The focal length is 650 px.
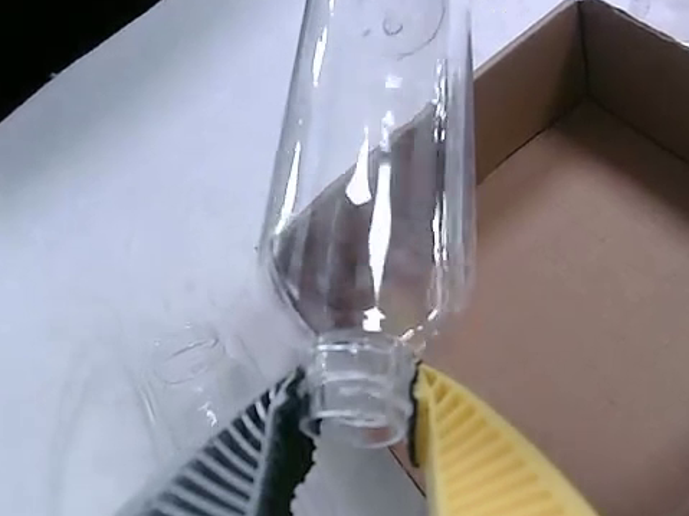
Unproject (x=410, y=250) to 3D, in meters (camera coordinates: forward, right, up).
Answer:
(0.131, 0.013, 0.001)

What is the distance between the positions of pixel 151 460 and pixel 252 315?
0.241ft

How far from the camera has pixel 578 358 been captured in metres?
0.238

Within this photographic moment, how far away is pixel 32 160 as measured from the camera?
1.371 ft

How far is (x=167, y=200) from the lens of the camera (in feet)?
1.168

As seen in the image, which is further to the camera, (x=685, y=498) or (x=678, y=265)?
(x=678, y=265)

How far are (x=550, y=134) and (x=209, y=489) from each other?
244 mm

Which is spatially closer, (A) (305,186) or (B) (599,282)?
(A) (305,186)

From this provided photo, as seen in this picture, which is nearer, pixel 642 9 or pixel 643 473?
pixel 643 473

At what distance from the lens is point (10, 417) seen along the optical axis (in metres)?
0.315

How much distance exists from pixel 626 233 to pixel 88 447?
24.6 cm

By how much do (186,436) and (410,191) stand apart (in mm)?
184

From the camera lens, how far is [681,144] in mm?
258

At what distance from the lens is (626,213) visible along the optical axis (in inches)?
10.23

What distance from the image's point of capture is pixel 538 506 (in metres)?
0.091

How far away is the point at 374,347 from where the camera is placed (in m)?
0.123

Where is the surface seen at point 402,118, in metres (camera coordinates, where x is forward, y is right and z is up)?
(0.137, 0.012, 0.029)
